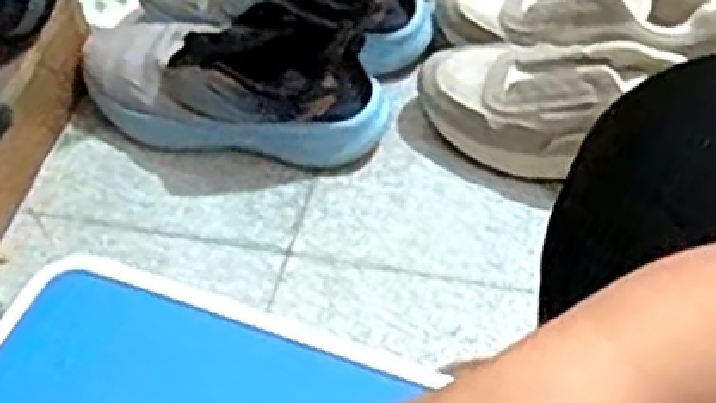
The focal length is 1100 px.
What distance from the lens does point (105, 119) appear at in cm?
104.1

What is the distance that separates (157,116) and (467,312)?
33.2 centimetres

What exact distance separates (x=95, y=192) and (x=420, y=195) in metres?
0.290

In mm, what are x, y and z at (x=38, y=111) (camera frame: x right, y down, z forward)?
(-276, -80, 984)

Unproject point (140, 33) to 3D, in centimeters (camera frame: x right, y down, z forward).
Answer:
(-20.1, -15.7, 103.9)

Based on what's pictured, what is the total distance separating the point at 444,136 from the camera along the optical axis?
0.983 meters

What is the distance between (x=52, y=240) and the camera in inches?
38.50

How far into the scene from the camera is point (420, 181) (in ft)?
3.230

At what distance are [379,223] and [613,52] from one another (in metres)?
0.250

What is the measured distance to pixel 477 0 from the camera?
1.024m

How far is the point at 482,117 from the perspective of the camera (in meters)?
0.954

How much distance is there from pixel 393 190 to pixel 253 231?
0.413 feet

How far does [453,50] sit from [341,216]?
0.188 meters

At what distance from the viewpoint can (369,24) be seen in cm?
100.7

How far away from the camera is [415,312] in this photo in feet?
2.959

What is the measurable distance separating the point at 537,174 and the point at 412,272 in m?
0.139

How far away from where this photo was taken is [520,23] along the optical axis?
990 mm

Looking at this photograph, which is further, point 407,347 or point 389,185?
point 389,185

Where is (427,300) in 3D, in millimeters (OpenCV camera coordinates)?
(57, 79, 904)
